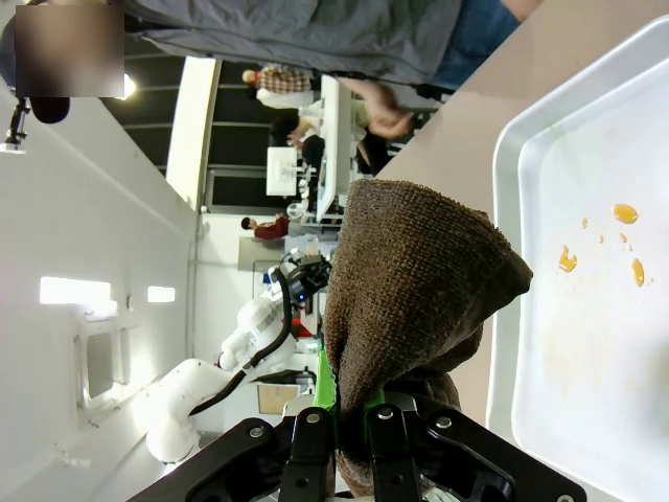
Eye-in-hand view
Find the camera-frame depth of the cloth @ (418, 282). 10.4 centimetres.
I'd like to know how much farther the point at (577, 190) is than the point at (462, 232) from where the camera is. 18.6 centimetres.
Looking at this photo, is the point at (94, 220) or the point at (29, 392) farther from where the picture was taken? The point at (94, 220).
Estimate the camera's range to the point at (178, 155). 540.2 centimetres.
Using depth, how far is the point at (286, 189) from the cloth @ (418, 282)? 552.8 centimetres.
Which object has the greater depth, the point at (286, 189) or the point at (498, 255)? The point at (286, 189).
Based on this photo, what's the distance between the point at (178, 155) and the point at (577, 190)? 594.0 centimetres.
